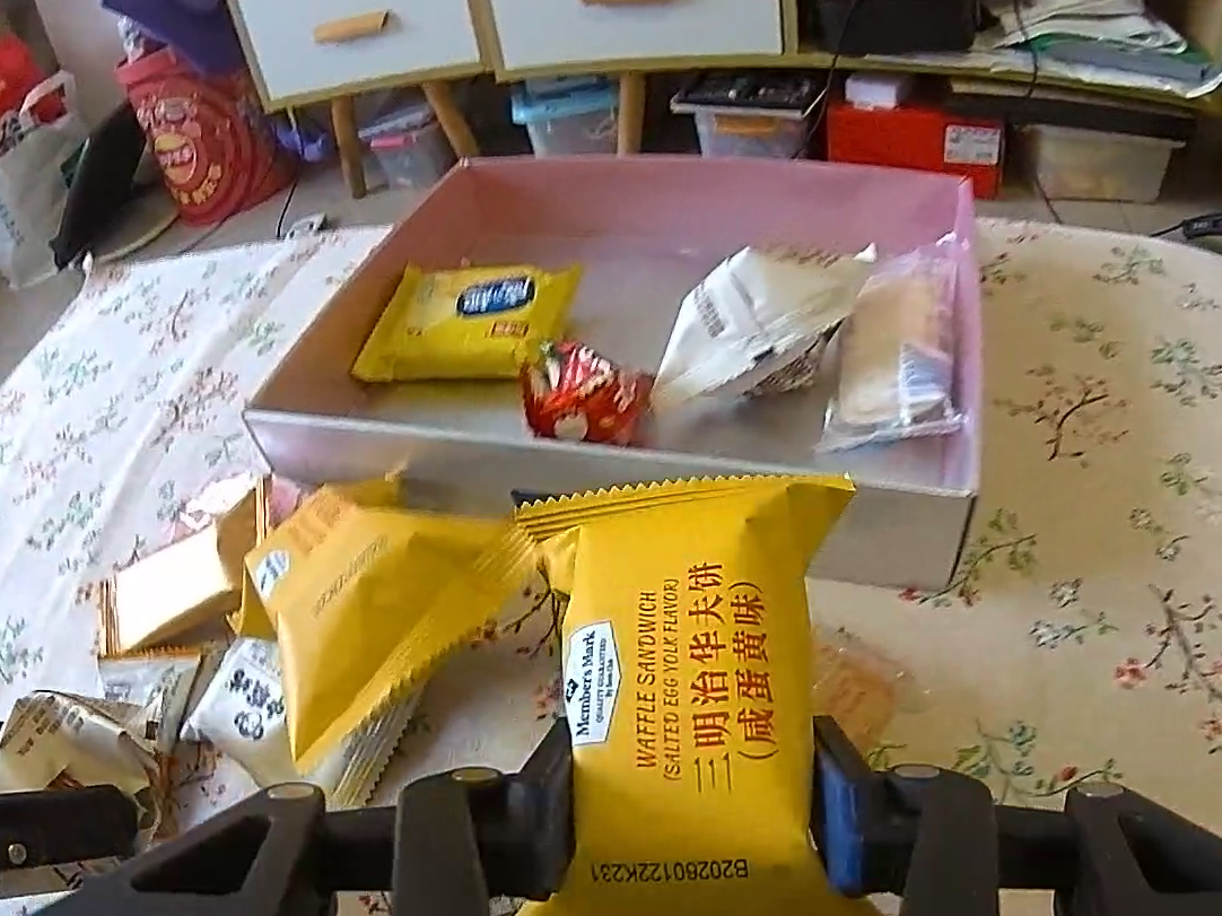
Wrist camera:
I'd like the distance from the camera to the pink box.
A. 146 millimetres
B. 221 millimetres
Answer: B
I'd like the distance from the camera to the red candy pack at (583, 395).
A. 136 millimetres
B. 191 millimetres
C. 269 millimetres
Answer: C
I'd like the distance from the camera to the yellow waffle sandwich pack at (701, 680).
A. 197 millimetres
B. 72 millimetres
C. 119 millimetres
Answer: C
I'd like the distance from the camera to the white pouch.
A. 140 millimetres
B. 277 millimetres
Answer: B
I'd like the distance from the camera to the cracker pack at (854, 680).
A. 344 millimetres
B. 549 millimetres
C. 216 millimetres
D. 136 millimetres
Answer: C
Length of the white pouch (longest side)?
A. 141 millimetres
B. 79 millimetres
C. 252 millimetres
D. 452 millimetres
Answer: B
